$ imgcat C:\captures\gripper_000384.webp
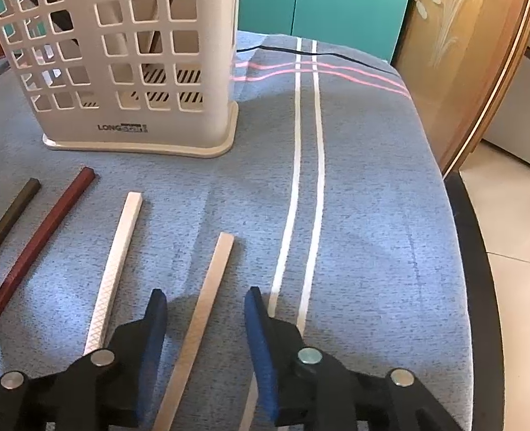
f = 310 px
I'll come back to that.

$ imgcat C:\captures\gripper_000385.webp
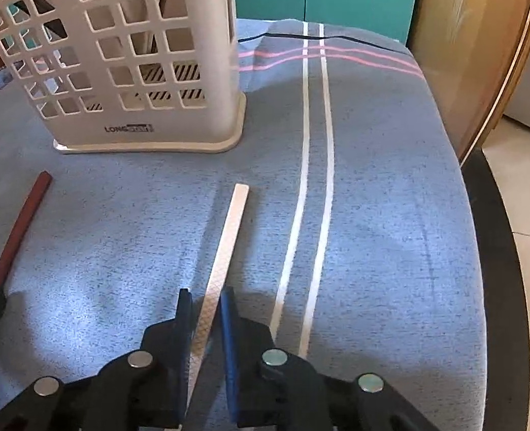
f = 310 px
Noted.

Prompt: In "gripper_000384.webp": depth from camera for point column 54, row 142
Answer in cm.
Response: roughly 16.9 cm

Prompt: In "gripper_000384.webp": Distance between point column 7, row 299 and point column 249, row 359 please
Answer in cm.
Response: roughly 11.5 cm

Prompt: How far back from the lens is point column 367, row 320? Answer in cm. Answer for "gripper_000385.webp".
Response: roughly 11.7 cm

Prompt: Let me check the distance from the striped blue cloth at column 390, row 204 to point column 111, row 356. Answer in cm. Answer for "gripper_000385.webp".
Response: roughly 14.3 cm

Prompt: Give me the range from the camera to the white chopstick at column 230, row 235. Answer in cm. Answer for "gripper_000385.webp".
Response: roughly 14.0 cm

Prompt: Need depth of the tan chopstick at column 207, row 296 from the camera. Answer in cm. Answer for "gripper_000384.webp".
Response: roughly 12.3 cm

